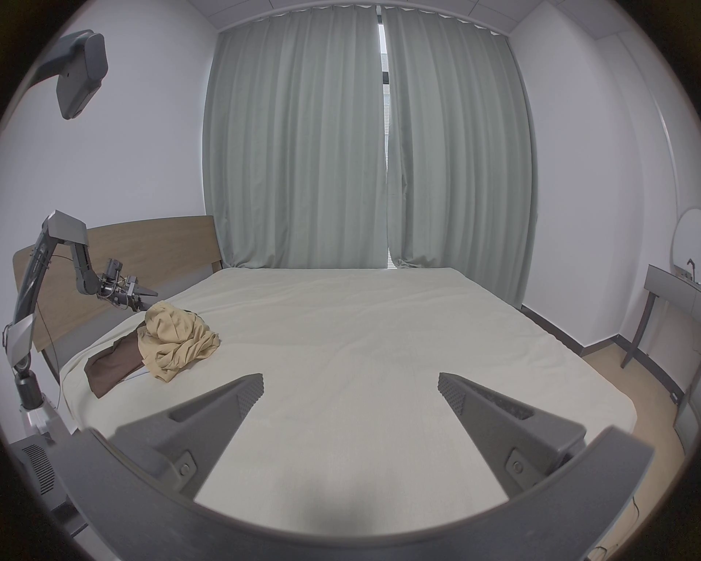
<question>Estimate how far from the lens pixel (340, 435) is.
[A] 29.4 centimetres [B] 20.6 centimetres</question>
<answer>A</answer>
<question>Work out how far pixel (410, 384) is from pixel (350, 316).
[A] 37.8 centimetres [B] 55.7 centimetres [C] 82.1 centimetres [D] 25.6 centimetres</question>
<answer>A</answer>
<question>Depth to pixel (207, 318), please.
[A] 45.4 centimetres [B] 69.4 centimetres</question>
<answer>B</answer>
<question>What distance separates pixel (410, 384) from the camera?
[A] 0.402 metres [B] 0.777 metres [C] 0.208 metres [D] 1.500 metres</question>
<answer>A</answer>
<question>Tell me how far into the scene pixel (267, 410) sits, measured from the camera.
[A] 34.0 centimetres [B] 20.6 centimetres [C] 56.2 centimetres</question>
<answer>A</answer>
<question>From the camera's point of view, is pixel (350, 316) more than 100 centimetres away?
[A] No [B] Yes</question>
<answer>A</answer>
